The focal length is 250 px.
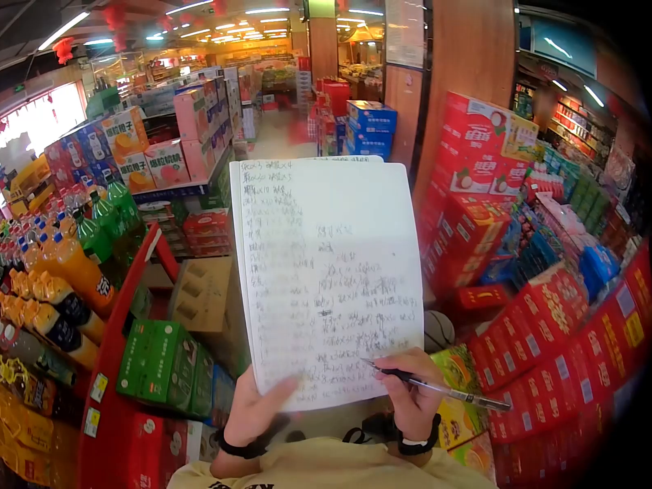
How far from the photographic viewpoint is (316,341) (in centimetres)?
23.2

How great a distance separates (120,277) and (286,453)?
829mm

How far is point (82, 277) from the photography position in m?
0.461

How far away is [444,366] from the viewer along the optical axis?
71.2 centimetres

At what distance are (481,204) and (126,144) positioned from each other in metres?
2.159

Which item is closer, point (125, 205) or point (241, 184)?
point (241, 184)

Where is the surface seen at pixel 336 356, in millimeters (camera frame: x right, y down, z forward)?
(13, 113, 238)

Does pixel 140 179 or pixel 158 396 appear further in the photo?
pixel 140 179

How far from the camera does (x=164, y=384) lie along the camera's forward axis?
508mm

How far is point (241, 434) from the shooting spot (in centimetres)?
20.7

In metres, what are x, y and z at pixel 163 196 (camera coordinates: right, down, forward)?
(-1.232, -0.372, 1.600)

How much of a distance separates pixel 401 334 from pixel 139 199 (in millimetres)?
2099

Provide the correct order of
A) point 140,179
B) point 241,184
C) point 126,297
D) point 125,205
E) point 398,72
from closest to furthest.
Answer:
point 241,184, point 126,297, point 125,205, point 398,72, point 140,179

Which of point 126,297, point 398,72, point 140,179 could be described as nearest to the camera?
point 126,297

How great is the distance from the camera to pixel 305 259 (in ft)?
0.764

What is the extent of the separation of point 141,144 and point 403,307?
6.008ft

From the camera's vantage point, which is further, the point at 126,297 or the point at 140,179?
the point at 140,179

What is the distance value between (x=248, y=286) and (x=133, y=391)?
66.3cm

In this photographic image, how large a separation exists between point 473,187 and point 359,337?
45.41 inches

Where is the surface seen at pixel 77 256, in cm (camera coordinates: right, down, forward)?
(-69.4, 4.0, 44.4)

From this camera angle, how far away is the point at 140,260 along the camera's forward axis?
0.727 metres

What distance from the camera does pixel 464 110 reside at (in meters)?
0.834

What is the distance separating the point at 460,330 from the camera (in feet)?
4.933
